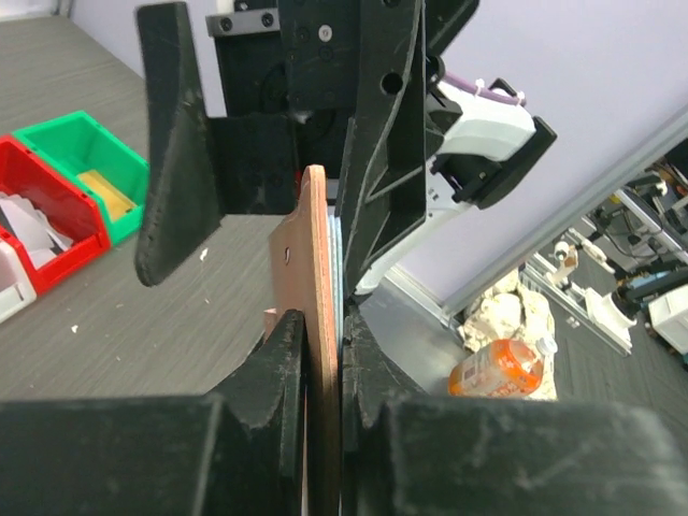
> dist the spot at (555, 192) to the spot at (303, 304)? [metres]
0.814 metres
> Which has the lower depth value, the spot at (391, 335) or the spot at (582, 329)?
the spot at (391, 335)
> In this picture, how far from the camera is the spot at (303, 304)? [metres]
0.130 metres
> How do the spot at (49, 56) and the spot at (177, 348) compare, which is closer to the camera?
the spot at (177, 348)
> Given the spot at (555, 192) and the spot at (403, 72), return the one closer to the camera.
the spot at (403, 72)
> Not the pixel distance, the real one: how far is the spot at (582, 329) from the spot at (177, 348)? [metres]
1.202 metres
